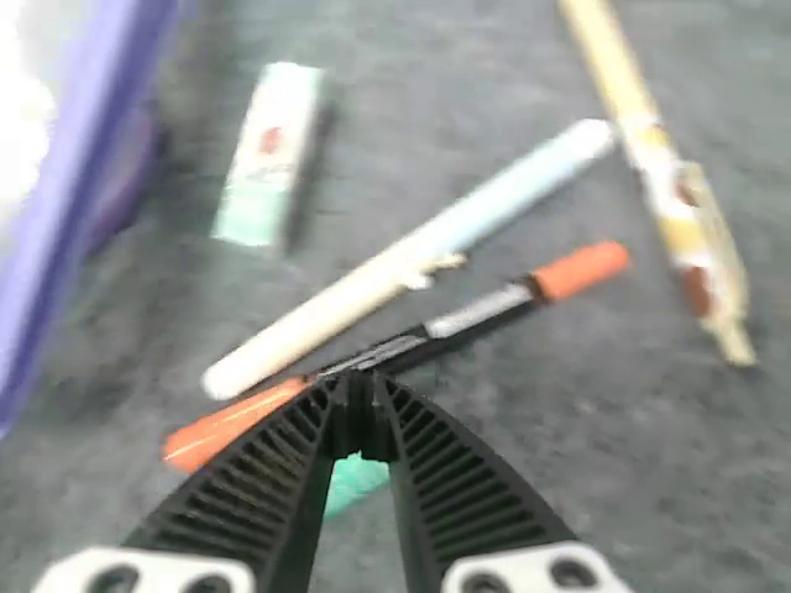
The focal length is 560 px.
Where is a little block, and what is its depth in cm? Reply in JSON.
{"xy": [266, 153], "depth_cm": 16.5}
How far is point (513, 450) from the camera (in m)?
0.156
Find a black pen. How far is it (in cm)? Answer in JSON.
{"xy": [476, 313], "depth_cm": 15.8}
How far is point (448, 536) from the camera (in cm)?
8.2
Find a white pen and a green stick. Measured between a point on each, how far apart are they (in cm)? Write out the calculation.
White pen: at (408, 264), depth ~ 16.3 cm
Green stick: at (352, 486), depth ~ 14.1 cm
Gap across the image ~ 5.9 cm
Depth gap = 16.3 - 14.1 = 2.2 cm
Total distance = sqrt(gap across the image**2 + depth gap**2) = sqrt(5.9**2 + 2.2**2) = 6.3 cm
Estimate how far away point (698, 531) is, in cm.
14.8
